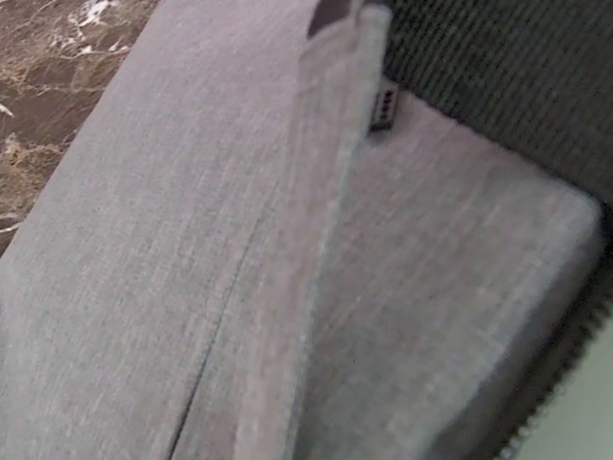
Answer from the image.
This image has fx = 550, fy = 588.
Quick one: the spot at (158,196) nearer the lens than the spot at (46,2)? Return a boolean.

true

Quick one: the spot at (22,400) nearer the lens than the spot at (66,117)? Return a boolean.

true

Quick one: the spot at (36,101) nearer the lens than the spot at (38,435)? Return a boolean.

false

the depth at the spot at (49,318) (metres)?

Its depth is about 0.181 m.

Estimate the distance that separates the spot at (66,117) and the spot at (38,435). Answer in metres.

~0.269 m

